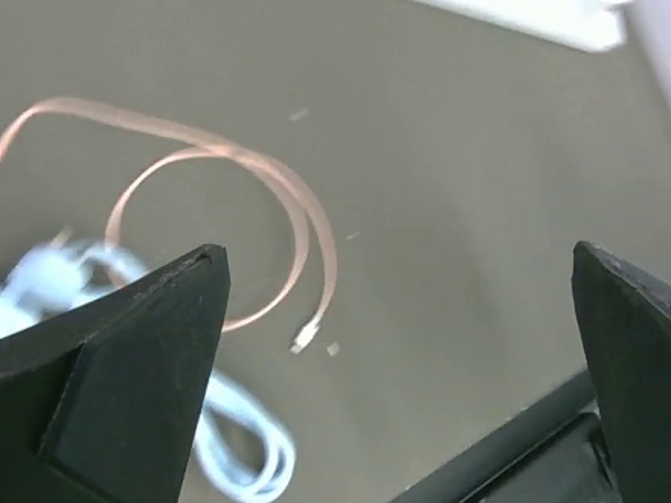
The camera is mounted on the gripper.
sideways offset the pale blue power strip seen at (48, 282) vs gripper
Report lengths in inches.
left: 7.6
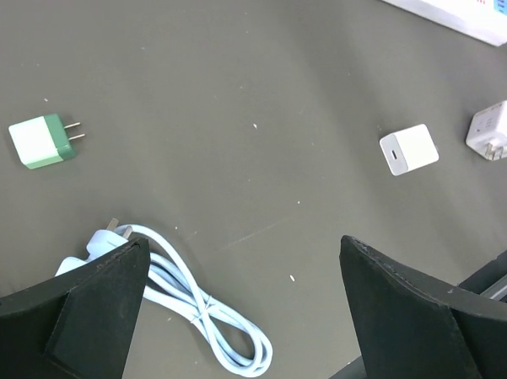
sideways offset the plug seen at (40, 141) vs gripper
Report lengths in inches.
left: 7.5
